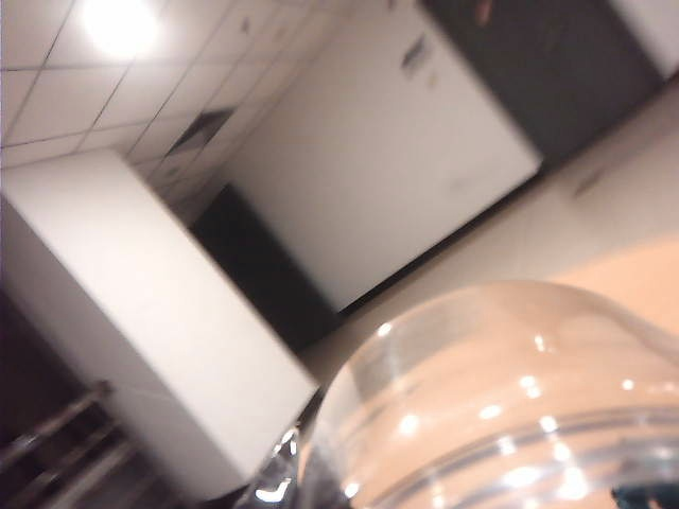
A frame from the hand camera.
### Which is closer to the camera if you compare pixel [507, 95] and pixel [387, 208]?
pixel [507, 95]

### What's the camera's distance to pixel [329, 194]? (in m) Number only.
5.59

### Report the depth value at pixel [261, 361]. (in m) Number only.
3.65

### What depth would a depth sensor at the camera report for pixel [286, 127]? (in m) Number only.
5.44

